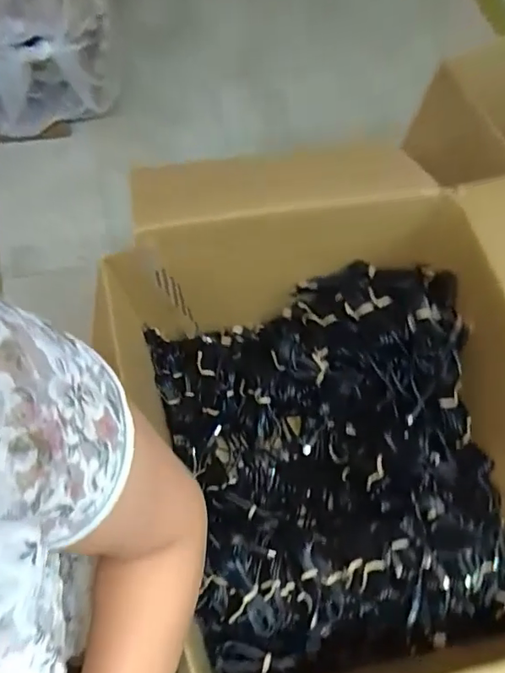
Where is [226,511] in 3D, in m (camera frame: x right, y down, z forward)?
(-0.031, 0.212, 0.596)

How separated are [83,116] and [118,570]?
59.11 inches

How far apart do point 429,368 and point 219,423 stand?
0.263 m

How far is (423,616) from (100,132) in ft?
4.881

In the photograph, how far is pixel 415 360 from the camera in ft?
2.092

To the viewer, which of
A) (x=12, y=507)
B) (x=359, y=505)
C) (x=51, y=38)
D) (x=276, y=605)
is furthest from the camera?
(x=51, y=38)

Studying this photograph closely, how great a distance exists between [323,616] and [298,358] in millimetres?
306

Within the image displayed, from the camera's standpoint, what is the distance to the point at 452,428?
631 mm

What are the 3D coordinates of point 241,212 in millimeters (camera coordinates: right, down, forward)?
(-14, -134, 625)

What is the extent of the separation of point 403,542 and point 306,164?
516mm

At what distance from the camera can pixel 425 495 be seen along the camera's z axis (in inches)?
23.63

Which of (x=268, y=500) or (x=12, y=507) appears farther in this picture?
(x=268, y=500)

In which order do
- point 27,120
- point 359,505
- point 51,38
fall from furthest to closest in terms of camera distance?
point 27,120, point 51,38, point 359,505

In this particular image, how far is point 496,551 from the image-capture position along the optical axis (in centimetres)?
57.8

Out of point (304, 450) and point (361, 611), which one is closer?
point (361, 611)

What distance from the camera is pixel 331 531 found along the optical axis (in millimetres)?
605

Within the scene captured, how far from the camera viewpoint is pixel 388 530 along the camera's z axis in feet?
1.881

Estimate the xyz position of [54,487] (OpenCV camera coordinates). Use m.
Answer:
(-0.082, 0.064, 0.204)

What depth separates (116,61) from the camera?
4.846 feet

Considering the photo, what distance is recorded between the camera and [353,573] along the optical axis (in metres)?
0.546

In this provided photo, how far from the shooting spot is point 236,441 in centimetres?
70.6

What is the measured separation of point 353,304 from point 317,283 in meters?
0.069

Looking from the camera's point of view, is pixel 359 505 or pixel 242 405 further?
pixel 242 405
